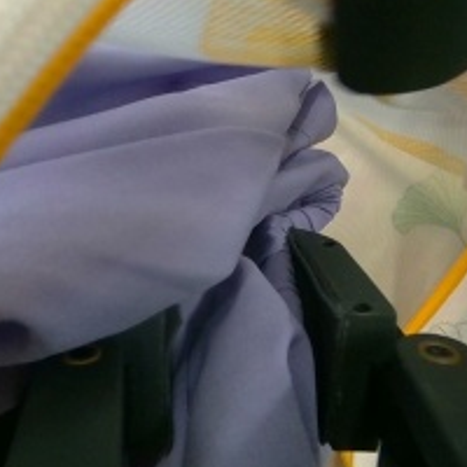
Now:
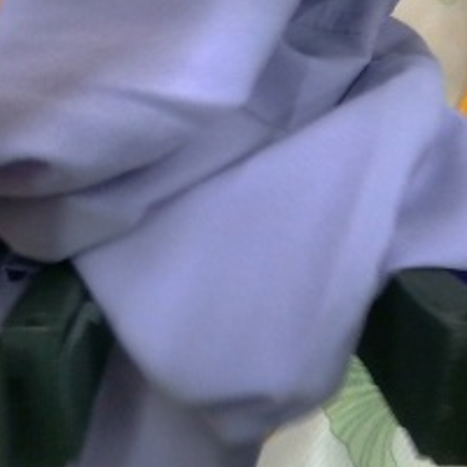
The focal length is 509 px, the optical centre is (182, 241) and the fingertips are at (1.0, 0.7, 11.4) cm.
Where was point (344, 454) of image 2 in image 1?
out of view
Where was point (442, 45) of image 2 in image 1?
[390, 273]
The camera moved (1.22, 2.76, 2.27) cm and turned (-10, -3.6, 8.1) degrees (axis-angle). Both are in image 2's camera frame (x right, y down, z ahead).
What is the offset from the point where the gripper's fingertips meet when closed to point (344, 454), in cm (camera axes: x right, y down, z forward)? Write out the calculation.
In image 1: out of view, so can't triangulate
Estimated depth ≈ 13.3 cm
Right of the camera = (x - centre x) × depth / focal length = (344 - 182) × 13.3 / 509 = 4.2 cm
Down from the camera = (y - centre y) × depth / focal length = (454 - 241) × 13.3 / 509 = 5.6 cm
Offset = (right, down, depth) - fingertips = (4.2, 5.6, 13.3) - (1.0, 0.7, 11.4) = (3.2, 4.9, 1.9) cm
Would closing now pinch that exact spot? no
